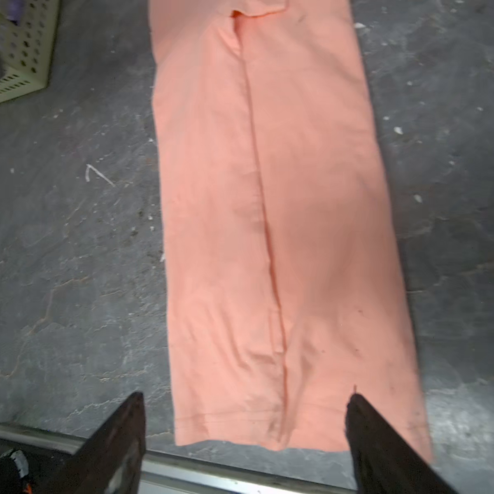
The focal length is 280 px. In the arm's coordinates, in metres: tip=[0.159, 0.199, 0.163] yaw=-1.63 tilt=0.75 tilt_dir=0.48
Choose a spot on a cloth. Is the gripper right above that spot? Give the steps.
Cloth: at (290, 328)
Going straight down, the gripper lands at: (322, 338)
Gap right in the picture: about -0.028 m
Gap up in the picture: about 0.006 m
Picture right, in the arm's axes = (cos(yaw), sin(yaw)) = (cos(-1.63), sin(-1.63)) = (-0.059, -0.998)
Picture up, in the arm's axes = (-sin(yaw), cos(yaw)) = (0.998, -0.059)
Move = gap right * picture right + gap up * picture up = -0.028 * (-0.059, -0.998) + 0.006 * (0.998, -0.059) = (0.008, 0.028) m
Target = tip + move = (0.159, 0.199) + (0.008, 0.028) = (0.167, 0.227) m
Distance to move = sqrt(0.008^2 + 0.028^2) = 0.029 m
Lined up (within 0.02 m)? 0.029 >= 0.02, so no
